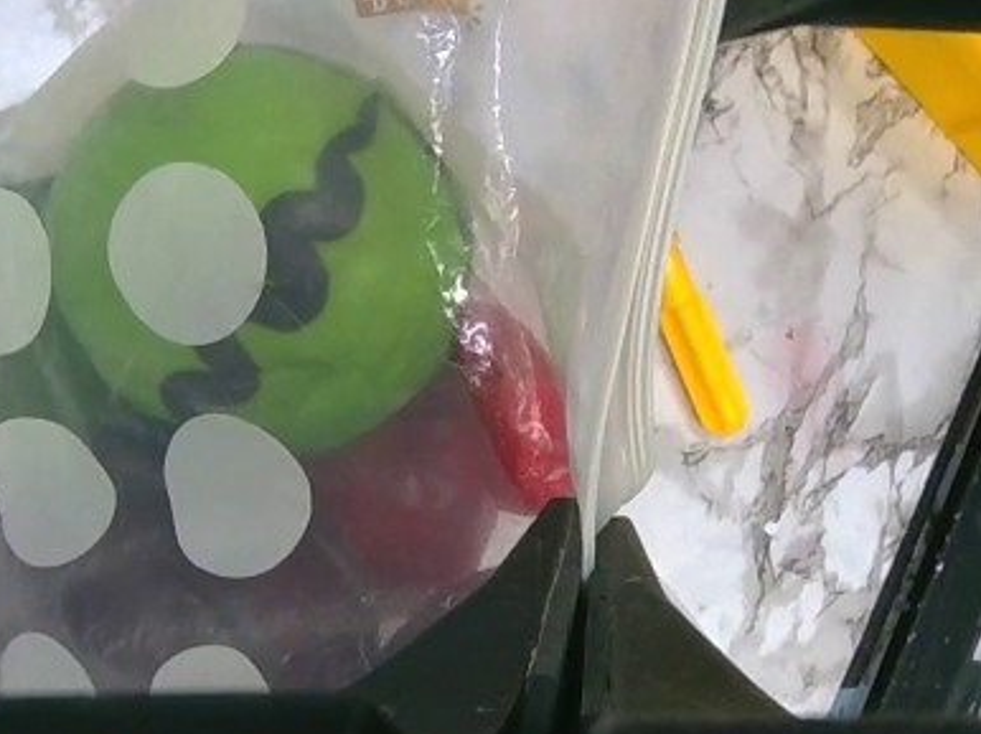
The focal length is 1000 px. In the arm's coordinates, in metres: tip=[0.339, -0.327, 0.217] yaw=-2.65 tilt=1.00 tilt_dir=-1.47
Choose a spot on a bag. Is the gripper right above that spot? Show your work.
Bag: at (425, 113)
Spot straight below the gripper: (295, 485)
Offset right in the image ≈ -0.017 m (measured in the arm's xy plane; from this camera angle, the point appears right of the landing spot)
Offset up in the image ≈ 0.068 m
Image right, in the arm's axes = (cos(yaw), sin(yaw)) = (cos(-2.65), sin(-2.65)) = (-0.882, -0.472)
Image up, in the arm's axes = (-sin(yaw), cos(yaw)) = (0.472, -0.882)
Move = offset right * image right + offset up * image up = -0.017 * (-0.882, -0.472) + 0.068 * (0.472, -0.882) = (0.047, -0.052) m
Goal = tip + move = (0.339, -0.327) + (0.047, -0.052) = (0.386, -0.379) m
Length of the move = sqrt(0.047^2 + (-0.052)^2) = 0.070 m
Lined up (within 0.02 m)? 0.070 >= 0.02, so no
